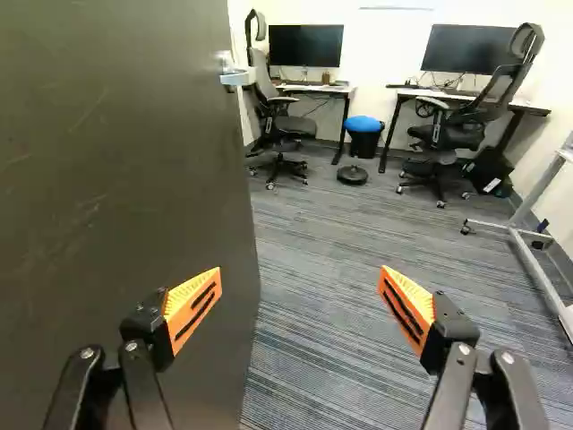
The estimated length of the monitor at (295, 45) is 0.78 meters.
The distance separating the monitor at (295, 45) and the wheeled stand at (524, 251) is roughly 2.68 meters.
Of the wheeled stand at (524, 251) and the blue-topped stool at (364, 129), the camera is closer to the wheeled stand.
